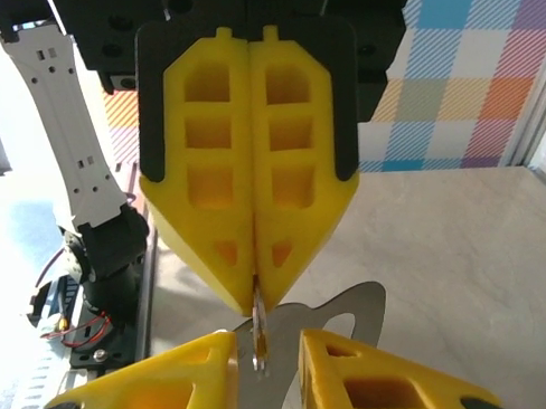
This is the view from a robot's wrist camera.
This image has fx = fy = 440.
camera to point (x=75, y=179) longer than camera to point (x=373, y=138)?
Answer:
No
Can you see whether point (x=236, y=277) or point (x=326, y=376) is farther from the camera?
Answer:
Point (x=236, y=277)
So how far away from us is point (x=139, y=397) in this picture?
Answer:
About 7.3 centimetres
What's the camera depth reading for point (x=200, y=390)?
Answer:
About 6.9 centimetres
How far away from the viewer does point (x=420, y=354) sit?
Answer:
About 52.8 centimetres
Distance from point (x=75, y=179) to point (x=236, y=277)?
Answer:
About 38.1 centimetres
